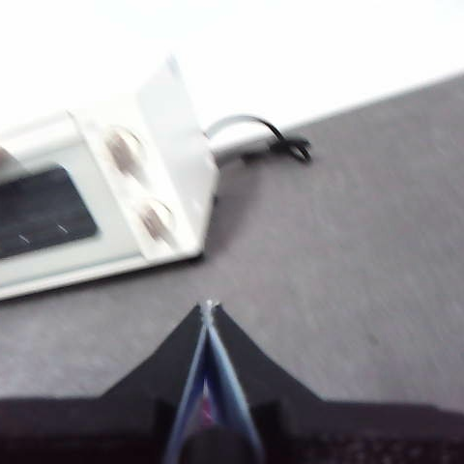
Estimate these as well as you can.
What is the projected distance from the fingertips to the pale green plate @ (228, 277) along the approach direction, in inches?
I can't see the pale green plate here.
